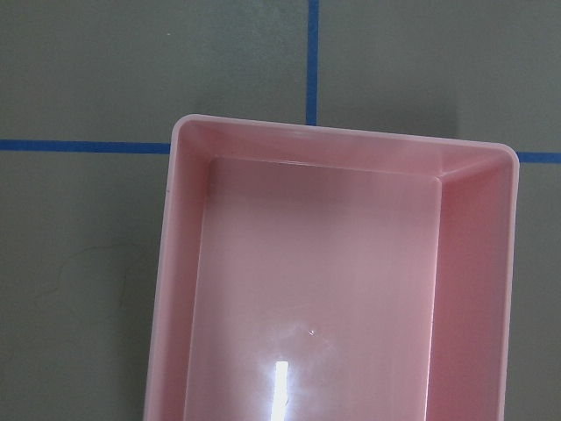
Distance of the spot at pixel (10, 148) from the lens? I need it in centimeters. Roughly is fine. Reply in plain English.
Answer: Its depth is about 37 cm.
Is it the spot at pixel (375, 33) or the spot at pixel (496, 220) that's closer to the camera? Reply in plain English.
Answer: the spot at pixel (496, 220)
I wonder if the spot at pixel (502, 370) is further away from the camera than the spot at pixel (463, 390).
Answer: no
